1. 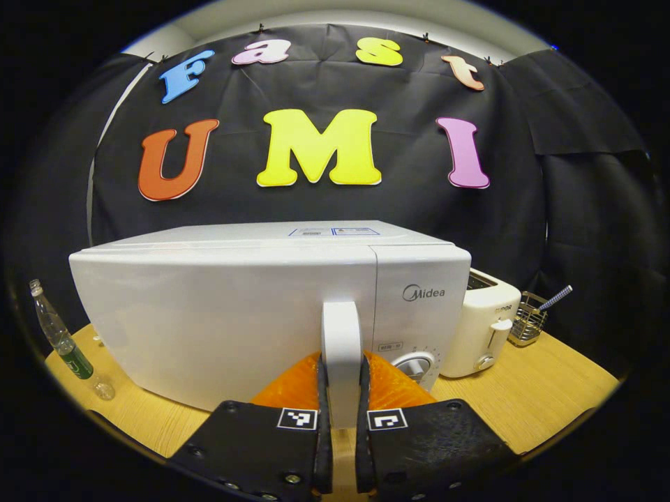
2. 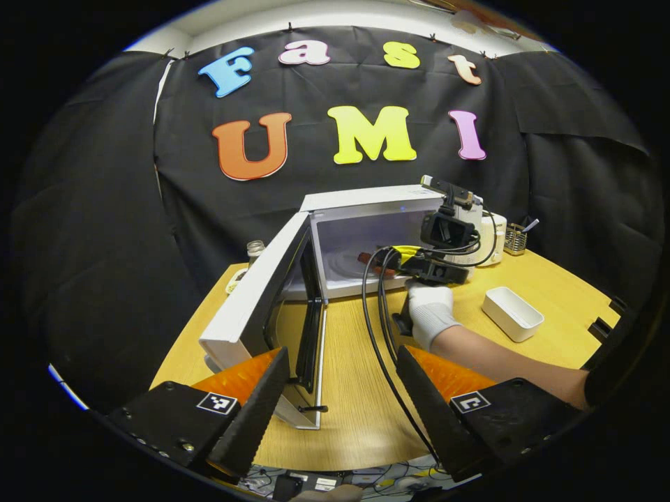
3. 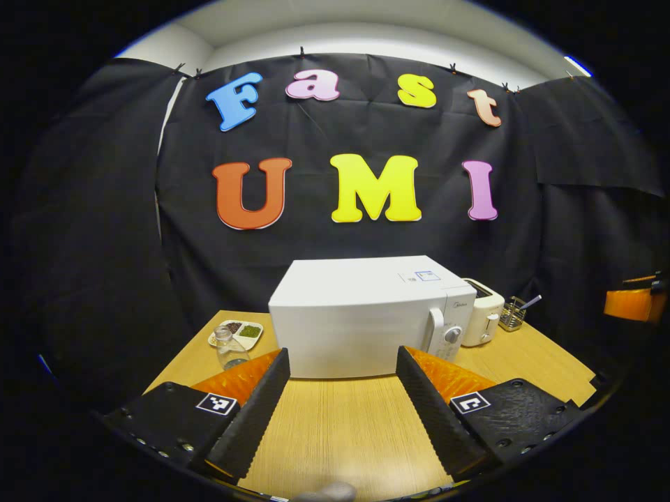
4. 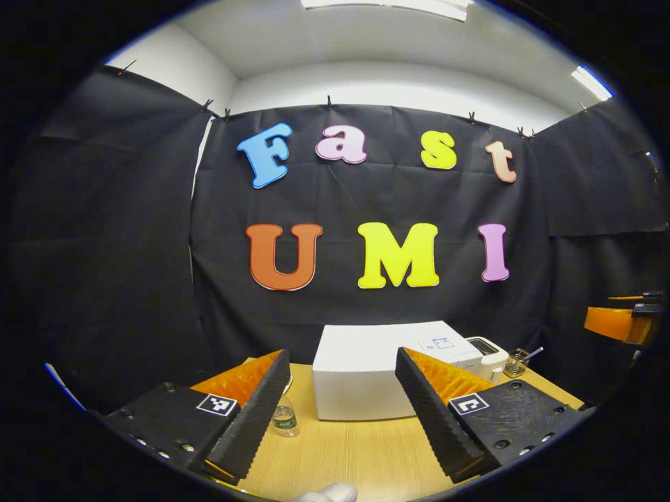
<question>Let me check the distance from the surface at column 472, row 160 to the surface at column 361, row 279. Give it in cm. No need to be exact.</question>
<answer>84</answer>
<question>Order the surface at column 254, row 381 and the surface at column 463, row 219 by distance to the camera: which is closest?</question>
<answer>surface at column 254, row 381</answer>
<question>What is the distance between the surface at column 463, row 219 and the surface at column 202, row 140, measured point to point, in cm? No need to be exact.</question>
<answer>125</answer>
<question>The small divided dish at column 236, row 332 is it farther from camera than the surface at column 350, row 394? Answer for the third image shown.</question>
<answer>yes</answer>
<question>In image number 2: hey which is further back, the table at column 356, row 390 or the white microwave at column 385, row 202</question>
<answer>white microwave</answer>
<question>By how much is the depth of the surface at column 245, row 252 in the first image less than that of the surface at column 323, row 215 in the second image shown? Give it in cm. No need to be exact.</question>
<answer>28</answer>
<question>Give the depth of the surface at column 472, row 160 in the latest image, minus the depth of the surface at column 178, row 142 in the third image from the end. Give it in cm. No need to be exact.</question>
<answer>24</answer>
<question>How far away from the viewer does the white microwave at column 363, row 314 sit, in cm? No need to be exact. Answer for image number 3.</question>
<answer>36</answer>
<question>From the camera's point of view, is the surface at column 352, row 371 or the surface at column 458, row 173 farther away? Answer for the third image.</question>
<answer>surface at column 458, row 173</answer>
